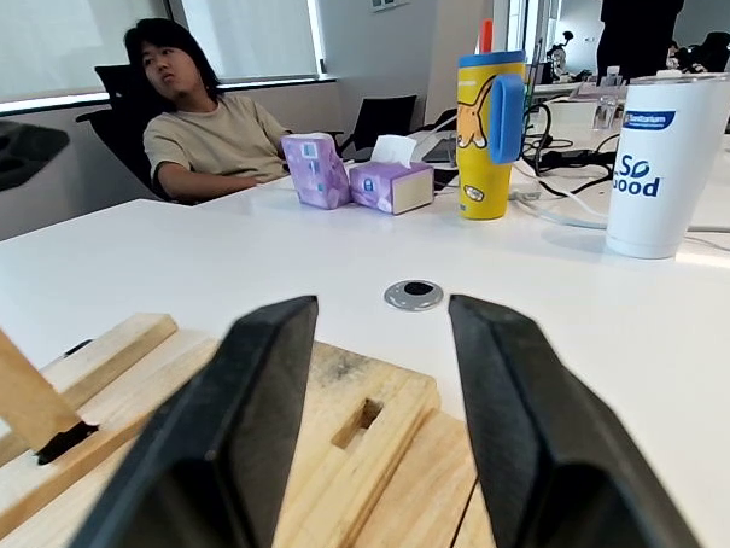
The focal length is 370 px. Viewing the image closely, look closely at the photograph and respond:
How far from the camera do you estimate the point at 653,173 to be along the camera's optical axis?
344mm

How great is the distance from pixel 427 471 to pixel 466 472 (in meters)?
0.018

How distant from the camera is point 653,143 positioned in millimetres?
336

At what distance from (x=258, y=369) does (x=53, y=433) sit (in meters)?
0.205

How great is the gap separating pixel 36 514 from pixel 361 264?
13.21 inches

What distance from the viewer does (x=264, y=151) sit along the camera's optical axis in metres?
1.395

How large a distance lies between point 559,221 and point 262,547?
0.531 m

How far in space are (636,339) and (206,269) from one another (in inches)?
17.91

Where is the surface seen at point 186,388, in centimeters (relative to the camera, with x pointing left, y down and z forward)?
(3.1, 2.0, 6.3)

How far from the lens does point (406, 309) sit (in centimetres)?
33.6

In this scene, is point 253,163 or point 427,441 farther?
point 253,163

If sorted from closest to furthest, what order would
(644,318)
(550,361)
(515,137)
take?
1. (550,361)
2. (644,318)
3. (515,137)

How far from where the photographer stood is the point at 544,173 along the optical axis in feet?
2.369

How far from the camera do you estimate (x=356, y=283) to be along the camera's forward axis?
0.397m

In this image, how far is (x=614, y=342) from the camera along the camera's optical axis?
0.269 meters

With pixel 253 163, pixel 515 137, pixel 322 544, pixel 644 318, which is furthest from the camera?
pixel 253 163

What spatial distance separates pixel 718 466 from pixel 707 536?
0.143ft

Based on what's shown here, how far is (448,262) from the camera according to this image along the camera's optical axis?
422mm

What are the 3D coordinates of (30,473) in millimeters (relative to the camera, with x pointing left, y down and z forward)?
(173, 103, 184)

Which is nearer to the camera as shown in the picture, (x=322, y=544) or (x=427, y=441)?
(x=322, y=544)

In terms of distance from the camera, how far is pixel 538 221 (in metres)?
0.510

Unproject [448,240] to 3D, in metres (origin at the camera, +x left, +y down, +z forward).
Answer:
(-0.110, -0.043, 0.483)
